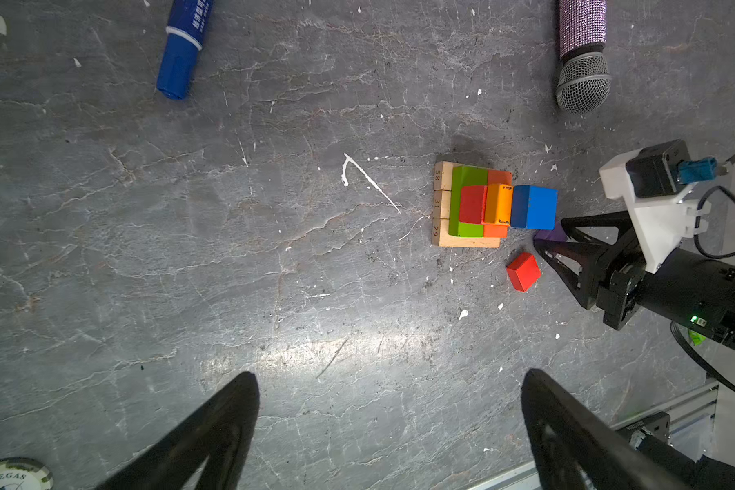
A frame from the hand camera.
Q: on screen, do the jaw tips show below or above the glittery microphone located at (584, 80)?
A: Below
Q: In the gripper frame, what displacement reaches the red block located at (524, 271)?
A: Right 15.0 centimeters, down 8.6 centimeters and forward 19.1 centimeters
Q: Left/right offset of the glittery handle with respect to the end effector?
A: Right 20.0 centimeters
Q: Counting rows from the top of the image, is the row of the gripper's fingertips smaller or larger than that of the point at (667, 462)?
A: Smaller
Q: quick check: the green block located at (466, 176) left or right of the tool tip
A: Right
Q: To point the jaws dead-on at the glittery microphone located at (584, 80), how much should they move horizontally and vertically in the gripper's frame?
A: Right 20.2 centimeters and up 9.1 centimeters
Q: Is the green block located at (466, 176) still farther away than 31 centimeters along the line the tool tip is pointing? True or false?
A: False
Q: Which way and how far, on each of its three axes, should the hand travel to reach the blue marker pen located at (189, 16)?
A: Left 12.3 centimeters, up 12.3 centimeters and forward 14.7 centimeters
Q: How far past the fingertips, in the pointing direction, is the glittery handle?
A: 27.8 centimeters
